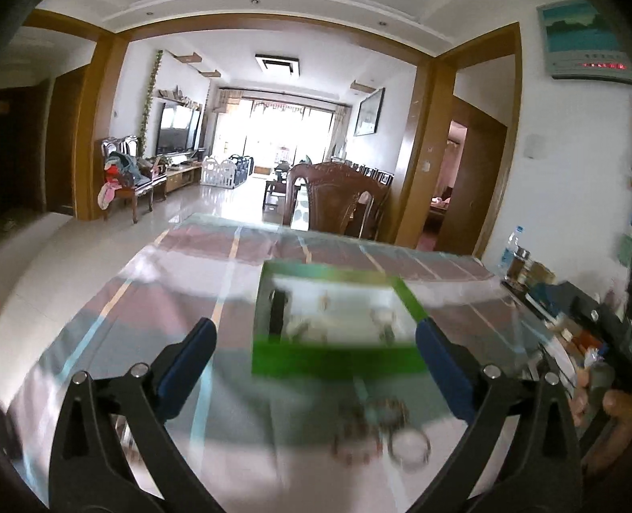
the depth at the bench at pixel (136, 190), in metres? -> 2.236 metres.
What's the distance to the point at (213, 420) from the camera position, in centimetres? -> 21.3 centimetres.
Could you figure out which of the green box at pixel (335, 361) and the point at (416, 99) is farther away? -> The point at (416, 99).
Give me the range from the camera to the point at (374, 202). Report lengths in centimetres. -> 112.8 centimetres.
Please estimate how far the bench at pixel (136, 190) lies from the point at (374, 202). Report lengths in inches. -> 105.2 inches.
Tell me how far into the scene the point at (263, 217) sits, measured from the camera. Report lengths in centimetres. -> 339.7 centimetres.
